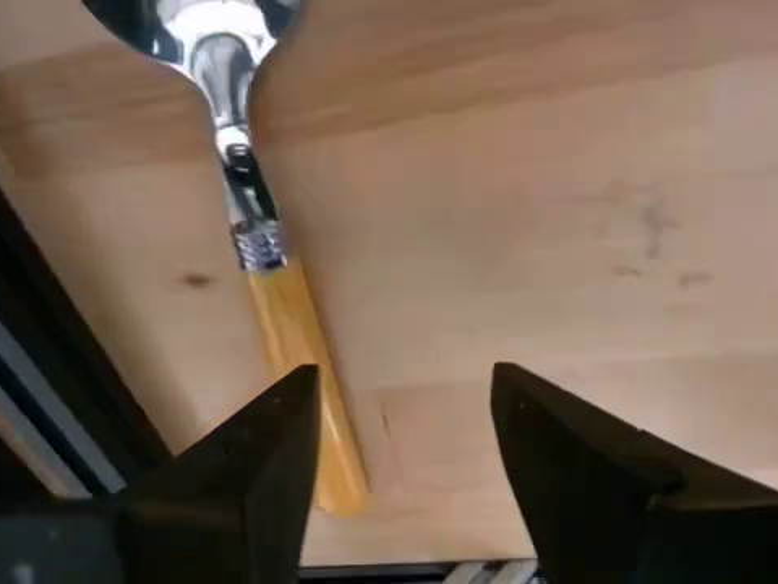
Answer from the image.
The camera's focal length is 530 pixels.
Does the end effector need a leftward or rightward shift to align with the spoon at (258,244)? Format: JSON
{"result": "left"}
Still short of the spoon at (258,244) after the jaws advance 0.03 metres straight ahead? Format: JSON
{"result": false}
